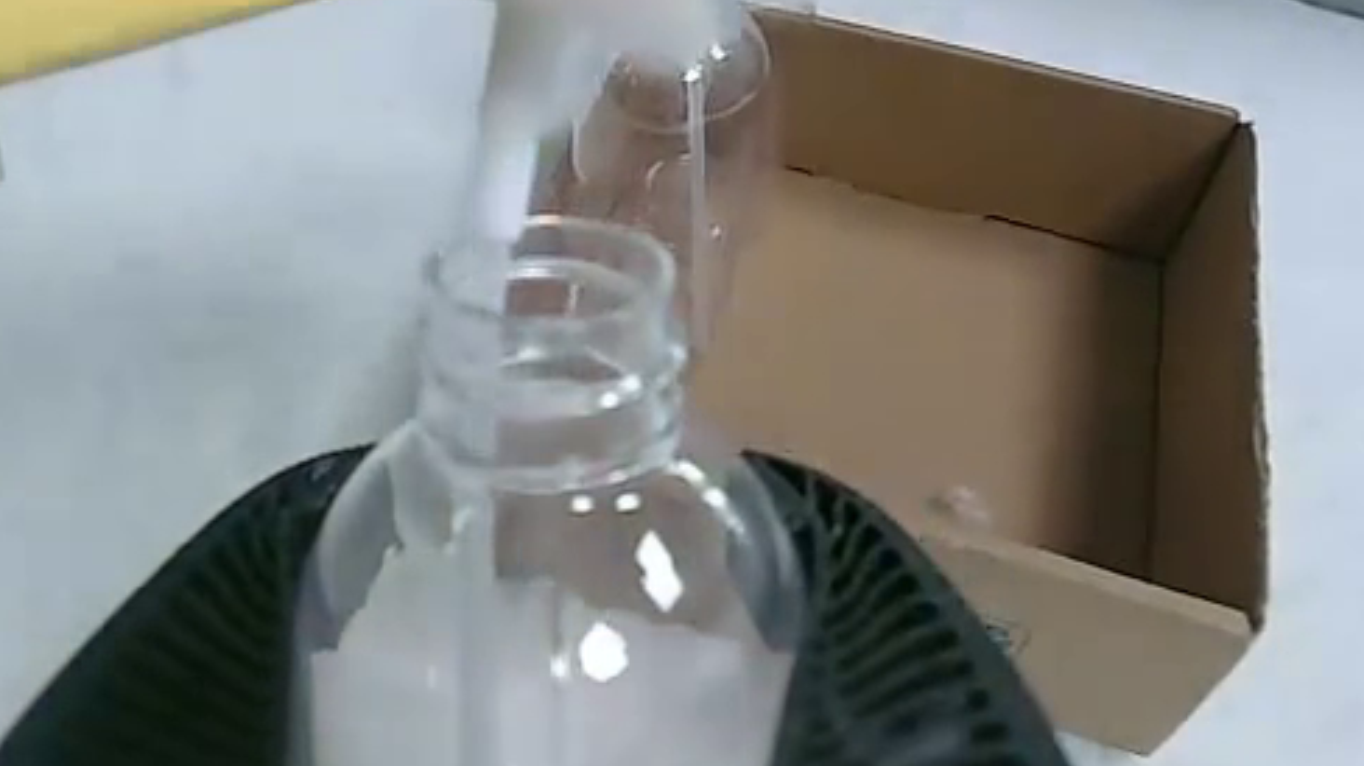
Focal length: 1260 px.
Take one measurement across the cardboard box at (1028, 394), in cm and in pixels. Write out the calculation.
Real size ≈ 13.1 cm
Opposite edges: (720, 335), (1266, 441)
Size in pixels = √((1266 − 720)² + (441 − 335)²) = 556 px
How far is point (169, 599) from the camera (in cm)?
9.8
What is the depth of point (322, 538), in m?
0.105
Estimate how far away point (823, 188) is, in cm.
37.7
